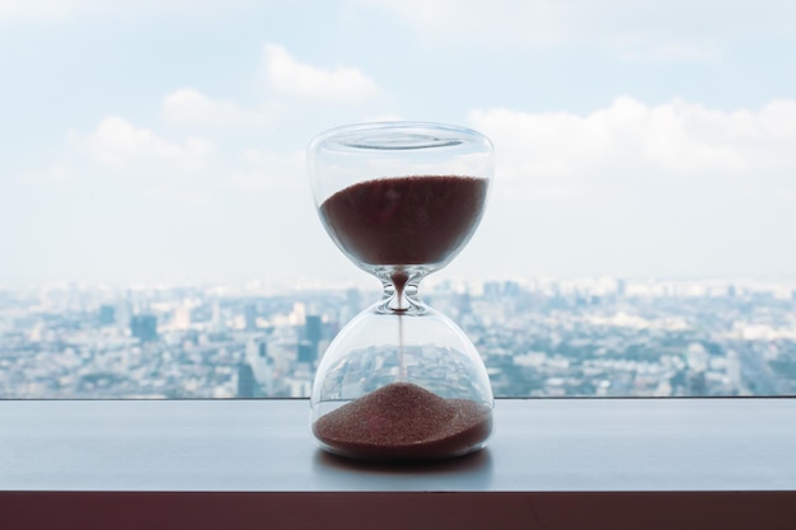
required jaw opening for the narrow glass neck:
0.6 inches
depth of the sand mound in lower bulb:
21.5 inches
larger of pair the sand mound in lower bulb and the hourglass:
the hourglass
